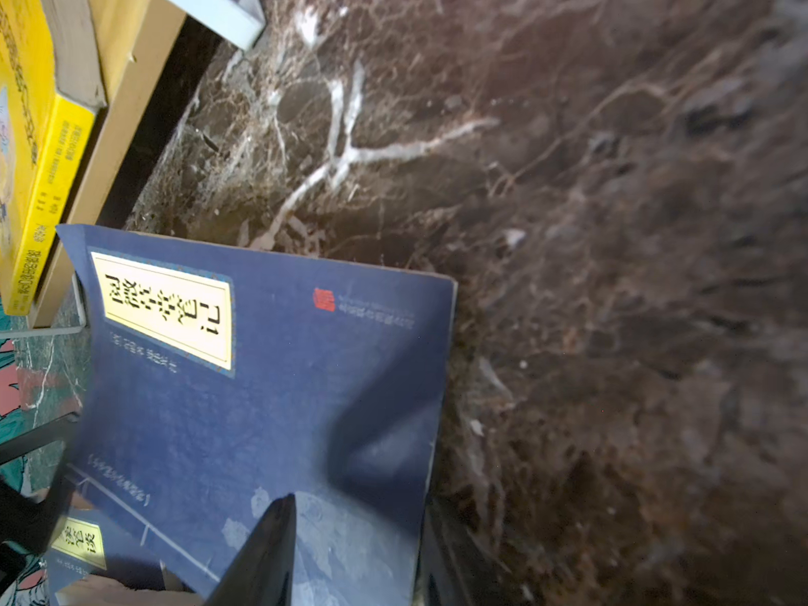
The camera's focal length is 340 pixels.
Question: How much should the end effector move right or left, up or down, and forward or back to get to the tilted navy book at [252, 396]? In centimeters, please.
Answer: left 3.5 cm; up 0.9 cm; forward 3.5 cm

